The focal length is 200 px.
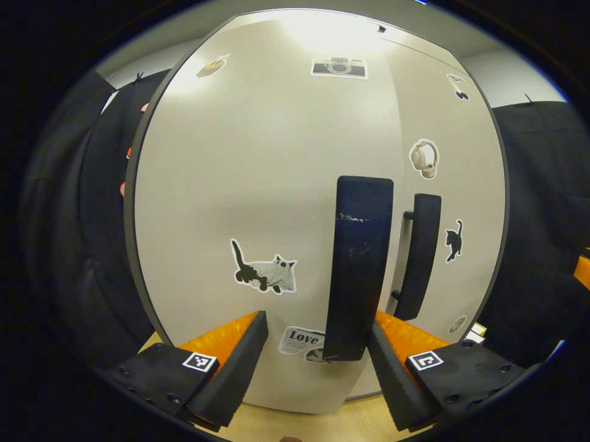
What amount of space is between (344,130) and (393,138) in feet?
0.139

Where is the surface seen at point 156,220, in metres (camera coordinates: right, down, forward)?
(-0.134, -0.001, 0.155)

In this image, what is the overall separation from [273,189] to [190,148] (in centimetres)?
8.9

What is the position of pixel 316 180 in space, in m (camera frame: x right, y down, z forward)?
(0.016, -0.035, 0.145)

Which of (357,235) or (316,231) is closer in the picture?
(357,235)

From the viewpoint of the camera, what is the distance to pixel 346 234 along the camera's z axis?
0.353ft

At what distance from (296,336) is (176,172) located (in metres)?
0.207

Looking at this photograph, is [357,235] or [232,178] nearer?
[357,235]

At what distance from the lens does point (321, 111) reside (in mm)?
138

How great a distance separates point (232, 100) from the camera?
13.8 centimetres

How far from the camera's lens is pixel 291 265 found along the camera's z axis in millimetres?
154

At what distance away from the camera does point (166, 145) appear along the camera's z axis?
0.145m

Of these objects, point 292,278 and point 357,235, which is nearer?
point 357,235

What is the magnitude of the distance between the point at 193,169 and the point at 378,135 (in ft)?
0.519

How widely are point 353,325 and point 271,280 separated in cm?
7.7

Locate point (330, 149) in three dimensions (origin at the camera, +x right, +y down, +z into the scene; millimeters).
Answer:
(27, -63, 142)

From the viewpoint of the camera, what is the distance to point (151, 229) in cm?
15.7

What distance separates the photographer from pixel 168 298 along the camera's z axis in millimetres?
167

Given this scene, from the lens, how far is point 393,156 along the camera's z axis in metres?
0.138

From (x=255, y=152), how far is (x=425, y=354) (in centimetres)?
18.6

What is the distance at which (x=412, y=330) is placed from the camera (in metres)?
0.093
